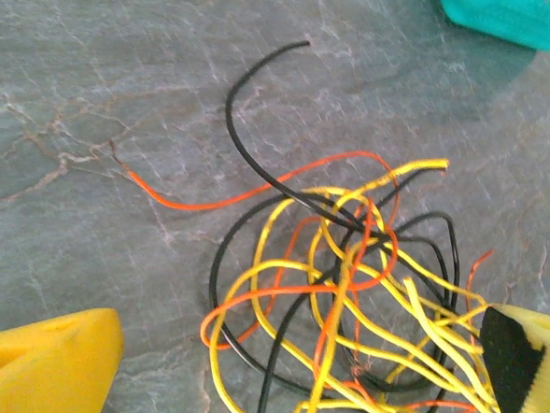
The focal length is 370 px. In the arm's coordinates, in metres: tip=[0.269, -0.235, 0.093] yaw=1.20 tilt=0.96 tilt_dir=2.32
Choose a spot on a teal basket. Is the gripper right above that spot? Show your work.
Teal basket: at (540, 7)
Where the gripper would land: (205, 329)
Gap right in the image ≈ 0.244 m
Gap up in the image ≈ 0.253 m
Image right, in the arm's axes = (cos(yaw), sin(yaw)) = (cos(1.20), sin(1.20)) = (0.362, 0.932)
Image up, in the arm's axes = (-sin(yaw), cos(yaw)) = (-0.932, 0.362)
Move = gap right × image right + gap up × image up = 0.244 × (0.362, 0.932) + 0.253 × (-0.932, 0.362) = (-0.147, 0.319) m
New position = tip + move = (0.269, -0.235) + (-0.147, 0.319) = (0.122, 0.084) m
Distance to move = √((-0.147)² + 0.319²) = 0.351 m
Lined up (within 0.02 m)? 0.351 ≥ 0.02, so no
